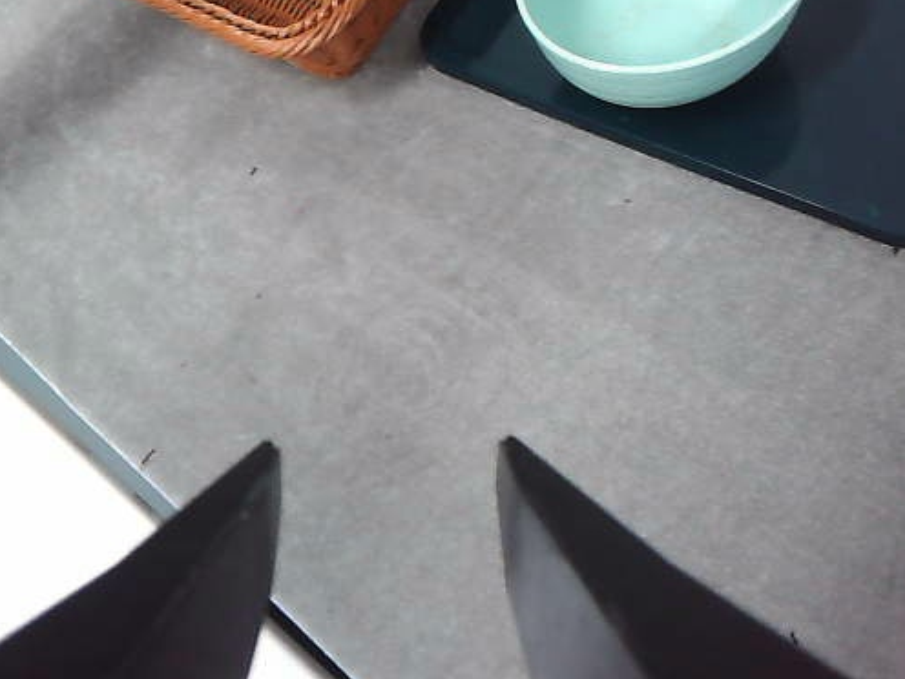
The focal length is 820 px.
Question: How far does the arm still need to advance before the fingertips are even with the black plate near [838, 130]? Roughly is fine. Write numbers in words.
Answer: two hundred thirty-eight millimetres

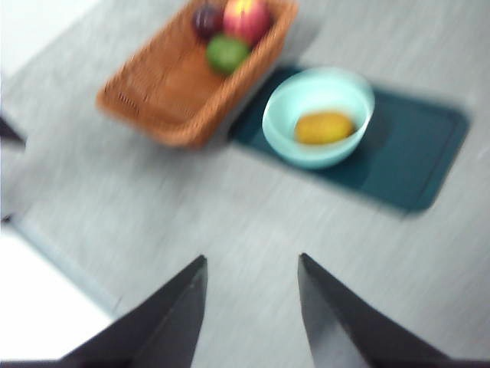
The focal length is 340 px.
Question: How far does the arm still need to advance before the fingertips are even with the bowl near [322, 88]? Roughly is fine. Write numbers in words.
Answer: three hundred thirty-six millimetres

